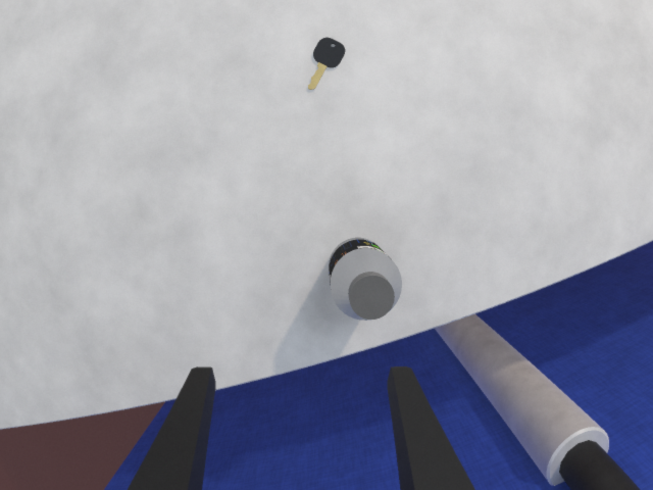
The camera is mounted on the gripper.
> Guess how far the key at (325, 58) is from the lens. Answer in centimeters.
36.5 cm
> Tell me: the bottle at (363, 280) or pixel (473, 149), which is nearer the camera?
The bottle at (363, 280)
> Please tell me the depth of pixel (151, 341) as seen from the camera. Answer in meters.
0.401 m
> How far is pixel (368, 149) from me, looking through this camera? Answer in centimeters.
38.0 cm
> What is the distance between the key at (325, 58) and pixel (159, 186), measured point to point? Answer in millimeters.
193 mm
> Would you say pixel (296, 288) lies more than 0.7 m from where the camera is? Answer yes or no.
No
